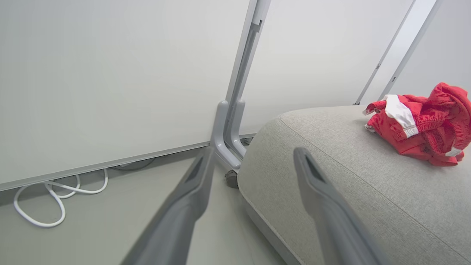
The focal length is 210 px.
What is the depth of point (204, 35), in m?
0.529
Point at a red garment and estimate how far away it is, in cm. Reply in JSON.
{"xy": [427, 125], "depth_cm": 37.1}
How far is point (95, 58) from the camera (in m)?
0.405
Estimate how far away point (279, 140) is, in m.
0.450
